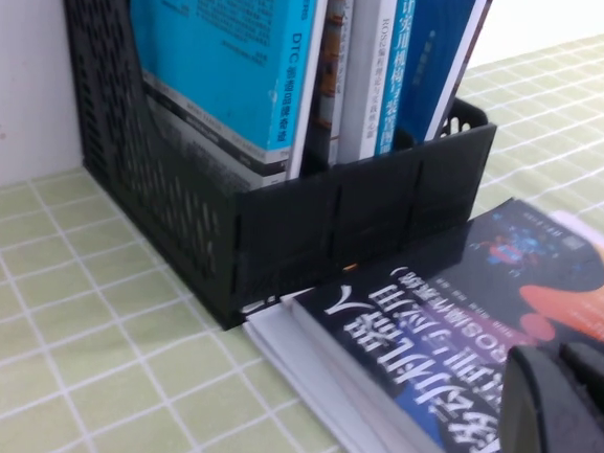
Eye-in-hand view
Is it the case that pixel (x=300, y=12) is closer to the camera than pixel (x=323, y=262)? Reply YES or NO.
YES
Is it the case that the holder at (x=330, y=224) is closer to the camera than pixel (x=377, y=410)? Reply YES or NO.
NO
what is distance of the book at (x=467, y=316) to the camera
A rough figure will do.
Approximately 457 mm
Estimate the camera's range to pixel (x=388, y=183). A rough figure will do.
Approximately 474 mm
